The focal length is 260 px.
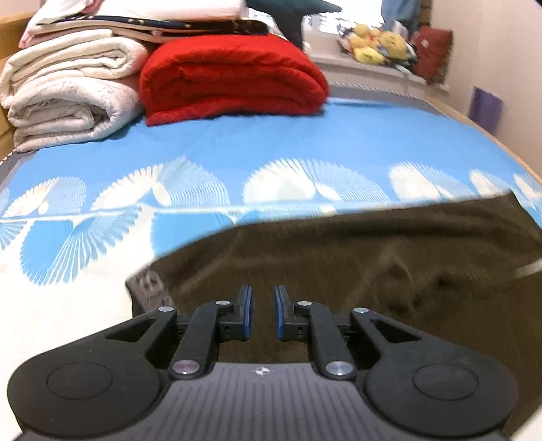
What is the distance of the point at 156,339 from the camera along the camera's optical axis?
6.9 cm

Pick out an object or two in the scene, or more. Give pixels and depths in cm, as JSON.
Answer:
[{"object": "waistband", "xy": [149, 289], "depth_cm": 27.4}, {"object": "pants", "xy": [377, 275], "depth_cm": 31.3}, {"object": "folded red blanket", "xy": [233, 78], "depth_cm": 65.7}]

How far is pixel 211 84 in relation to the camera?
66.6 cm

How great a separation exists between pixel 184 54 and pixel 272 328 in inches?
27.12

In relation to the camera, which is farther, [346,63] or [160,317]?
[346,63]

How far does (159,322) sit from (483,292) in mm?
421

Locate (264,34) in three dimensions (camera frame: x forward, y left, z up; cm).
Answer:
(69.7, 1.7, 61.1)

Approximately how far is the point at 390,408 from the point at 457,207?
51.2 cm

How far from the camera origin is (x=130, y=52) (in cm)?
58.6

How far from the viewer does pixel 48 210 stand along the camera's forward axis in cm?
41.3

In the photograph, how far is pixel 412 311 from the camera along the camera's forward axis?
265mm

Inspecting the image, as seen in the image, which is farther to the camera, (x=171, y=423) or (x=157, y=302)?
(x=157, y=302)

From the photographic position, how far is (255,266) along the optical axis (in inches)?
13.22

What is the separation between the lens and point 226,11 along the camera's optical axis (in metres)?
0.595

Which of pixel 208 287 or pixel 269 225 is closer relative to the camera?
pixel 208 287

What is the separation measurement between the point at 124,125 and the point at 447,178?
0.958 metres

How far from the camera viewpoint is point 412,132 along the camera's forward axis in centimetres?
79.8

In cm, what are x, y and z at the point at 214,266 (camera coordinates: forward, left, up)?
(32.7, 7.3, -5.9)
